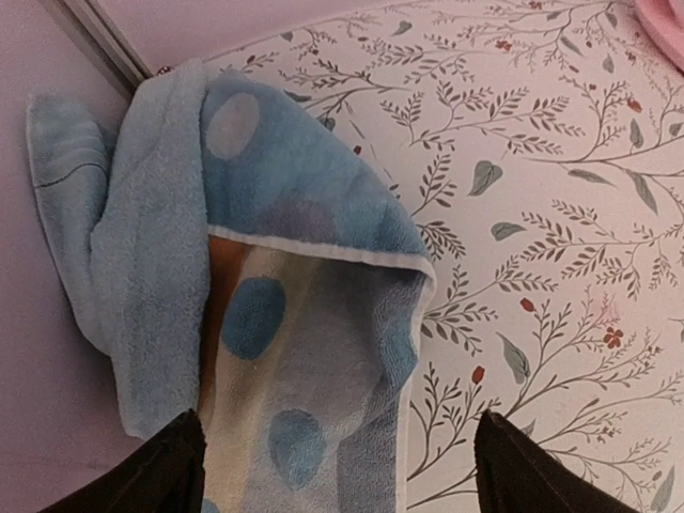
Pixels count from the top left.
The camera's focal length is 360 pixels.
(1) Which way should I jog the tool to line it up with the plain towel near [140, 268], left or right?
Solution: Should be left.
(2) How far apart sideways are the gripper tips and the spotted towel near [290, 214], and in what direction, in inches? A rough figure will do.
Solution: Just about 1 inch left.
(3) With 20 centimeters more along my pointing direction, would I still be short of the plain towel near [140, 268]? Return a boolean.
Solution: False
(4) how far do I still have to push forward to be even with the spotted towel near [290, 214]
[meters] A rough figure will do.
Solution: That'd be 0.11 meters.
